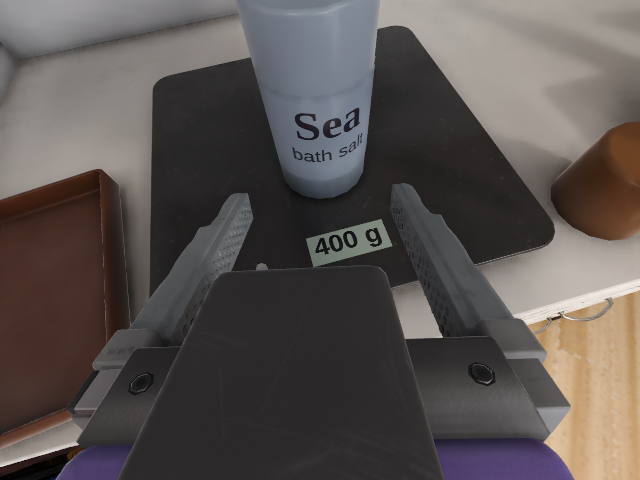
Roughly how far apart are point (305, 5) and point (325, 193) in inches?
4.88

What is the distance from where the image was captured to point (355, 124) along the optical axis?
0.18m

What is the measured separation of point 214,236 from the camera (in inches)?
4.91

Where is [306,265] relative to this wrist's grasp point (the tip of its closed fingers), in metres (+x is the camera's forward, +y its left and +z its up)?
(0.042, 0.010, -0.041)

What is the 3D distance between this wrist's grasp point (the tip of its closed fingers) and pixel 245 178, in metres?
0.11

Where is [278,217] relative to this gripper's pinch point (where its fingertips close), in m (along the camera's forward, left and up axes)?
(0.062, 0.033, -0.004)

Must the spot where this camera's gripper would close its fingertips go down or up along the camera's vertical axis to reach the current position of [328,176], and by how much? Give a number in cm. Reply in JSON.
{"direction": "up", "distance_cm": 2.3}

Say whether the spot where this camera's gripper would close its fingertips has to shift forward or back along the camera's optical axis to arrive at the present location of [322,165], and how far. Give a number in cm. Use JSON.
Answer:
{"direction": "forward", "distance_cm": 2.8}

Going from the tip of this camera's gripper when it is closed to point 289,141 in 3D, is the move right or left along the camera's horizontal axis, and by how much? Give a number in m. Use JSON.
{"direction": "left", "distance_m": 0.019}

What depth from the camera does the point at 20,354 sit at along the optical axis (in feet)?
0.70

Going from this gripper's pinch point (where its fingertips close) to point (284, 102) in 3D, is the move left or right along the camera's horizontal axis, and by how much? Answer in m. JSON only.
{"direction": "left", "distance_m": 0.019}

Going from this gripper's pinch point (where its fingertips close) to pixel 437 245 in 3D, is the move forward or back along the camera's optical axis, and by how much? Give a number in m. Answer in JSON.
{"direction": "back", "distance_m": 0.060}

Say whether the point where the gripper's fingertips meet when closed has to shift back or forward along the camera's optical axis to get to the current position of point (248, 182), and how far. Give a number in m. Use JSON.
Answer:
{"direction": "forward", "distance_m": 0.080}

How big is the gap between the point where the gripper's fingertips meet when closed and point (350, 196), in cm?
7.2

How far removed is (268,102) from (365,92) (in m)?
0.06

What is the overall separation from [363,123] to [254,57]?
0.07 meters

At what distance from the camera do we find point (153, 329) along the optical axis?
0.08 m

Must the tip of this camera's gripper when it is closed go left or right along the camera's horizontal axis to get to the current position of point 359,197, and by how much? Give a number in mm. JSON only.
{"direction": "right", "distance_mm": 32}

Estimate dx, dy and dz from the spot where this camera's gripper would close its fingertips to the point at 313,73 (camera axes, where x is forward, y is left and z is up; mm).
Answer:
(-29, 3, 58)

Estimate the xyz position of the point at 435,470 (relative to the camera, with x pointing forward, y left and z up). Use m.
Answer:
(0.026, -0.011, -0.021)
